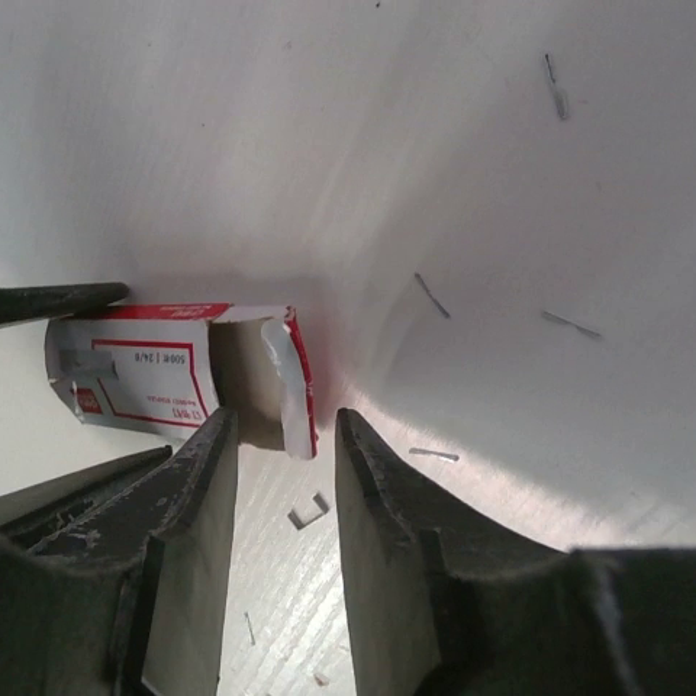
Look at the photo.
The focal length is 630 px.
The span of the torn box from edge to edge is 3.9 cm.
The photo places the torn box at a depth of 17.3 cm.
